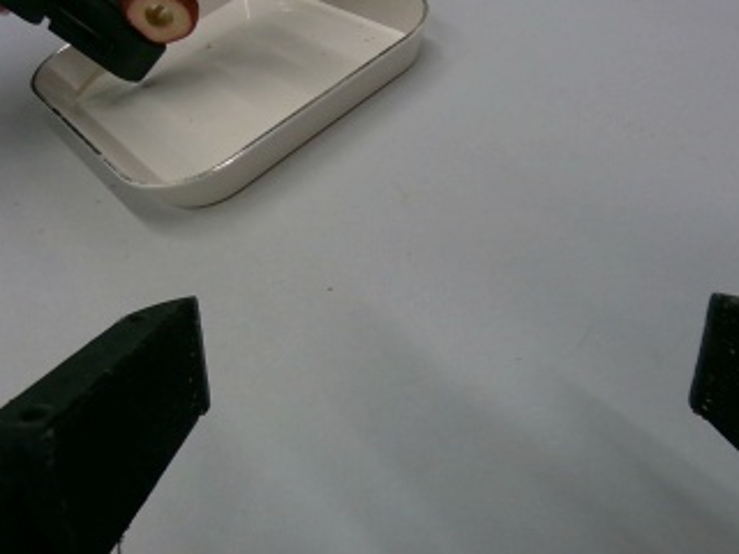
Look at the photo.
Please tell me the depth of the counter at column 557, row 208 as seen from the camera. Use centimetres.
16.0 cm.
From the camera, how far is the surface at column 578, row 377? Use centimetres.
12.6 cm.
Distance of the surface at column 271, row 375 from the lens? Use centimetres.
14.5 cm.
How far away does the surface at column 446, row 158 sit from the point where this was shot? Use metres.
0.184 m.
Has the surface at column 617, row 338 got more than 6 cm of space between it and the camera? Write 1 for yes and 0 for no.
1
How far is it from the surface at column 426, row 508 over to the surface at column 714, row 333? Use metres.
0.072 m.
